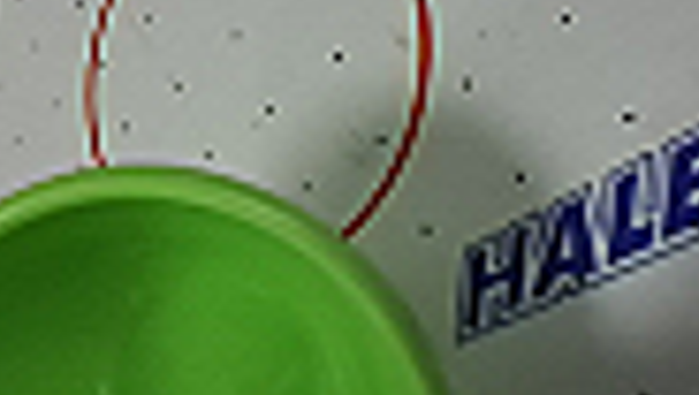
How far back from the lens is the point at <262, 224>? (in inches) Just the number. 4.3
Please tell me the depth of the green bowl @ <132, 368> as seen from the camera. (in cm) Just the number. 15.1
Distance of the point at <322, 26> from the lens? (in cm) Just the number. 18.3
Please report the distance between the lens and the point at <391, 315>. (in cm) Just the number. 11.0
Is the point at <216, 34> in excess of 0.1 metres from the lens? Yes.
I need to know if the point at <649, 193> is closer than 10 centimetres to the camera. No.
